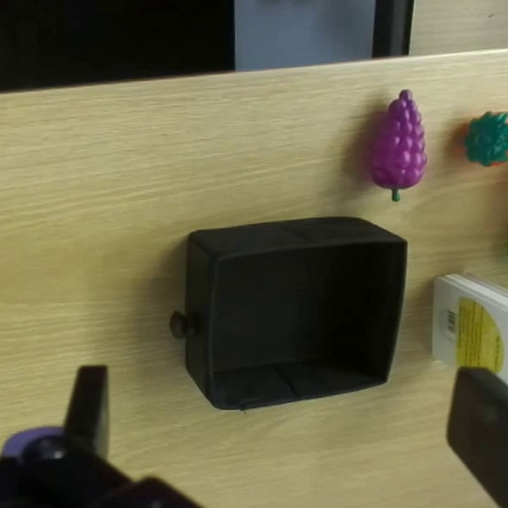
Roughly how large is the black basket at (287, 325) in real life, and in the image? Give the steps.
True size ≈ 19.9 cm
Edge pixels: (170, 324), (402, 302)
Apparent size = √((402 - 170)² + (324 - 302)²) = 233 px
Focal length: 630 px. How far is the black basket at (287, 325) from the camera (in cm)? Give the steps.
Depth = focal length × true size / apparent size = 630 × 19.9 / 233 = 53.8 cm
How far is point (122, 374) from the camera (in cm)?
57.0
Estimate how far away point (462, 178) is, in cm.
57.5
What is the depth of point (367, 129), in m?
0.534
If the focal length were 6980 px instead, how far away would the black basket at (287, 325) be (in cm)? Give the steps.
Depth = focal length × true size / apparent size = 6980 × 19.9 / 233 = 596.1 cm
